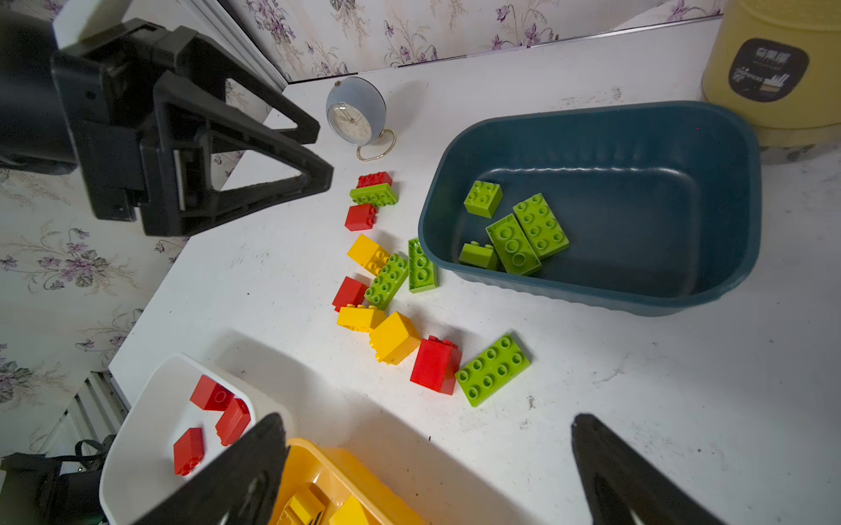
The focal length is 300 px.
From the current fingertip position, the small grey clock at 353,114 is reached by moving 10.0 centimetres to the left, 7.2 centimetres up and 41.0 centimetres forward.
